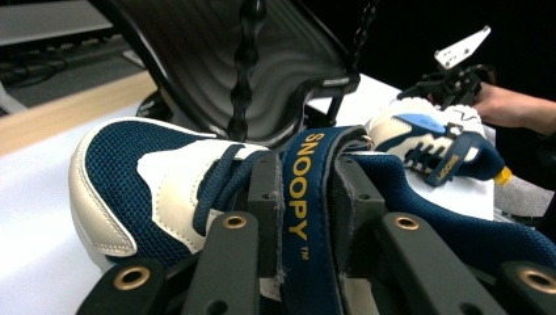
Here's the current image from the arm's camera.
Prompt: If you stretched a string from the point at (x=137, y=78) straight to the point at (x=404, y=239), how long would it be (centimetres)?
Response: approx. 51.3 cm

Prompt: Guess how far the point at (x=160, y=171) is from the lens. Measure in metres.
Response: approx. 0.137 m

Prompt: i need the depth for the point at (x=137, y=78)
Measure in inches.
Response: approx. 18.7 in

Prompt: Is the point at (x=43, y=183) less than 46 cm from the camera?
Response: yes

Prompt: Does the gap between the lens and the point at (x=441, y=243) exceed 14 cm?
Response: no

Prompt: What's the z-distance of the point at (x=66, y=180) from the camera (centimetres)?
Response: approx. 29.8 cm

